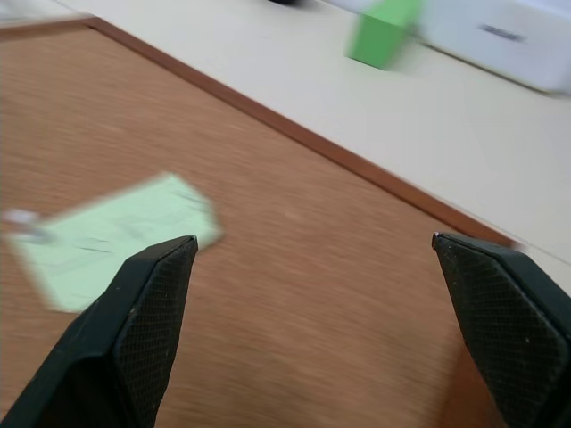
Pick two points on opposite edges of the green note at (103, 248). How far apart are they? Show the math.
Physical span ≈ 7.9 cm
Edges: (34, 277), (211, 205)
Span in pixels = √((211 - 34)² + (277 - 205)²) = 191 px
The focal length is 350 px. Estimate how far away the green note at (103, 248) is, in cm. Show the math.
Distance = focal length × physical span / span in pixels = 350 × 7.9 / 191 = 14.5 cm
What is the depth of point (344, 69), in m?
0.385
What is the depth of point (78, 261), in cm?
13.9
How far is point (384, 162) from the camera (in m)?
0.268
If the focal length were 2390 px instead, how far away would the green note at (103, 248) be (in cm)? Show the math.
Distance = focal length × physical span / span in pixels = 2390 × 7.9 / 191 = 98.9 cm
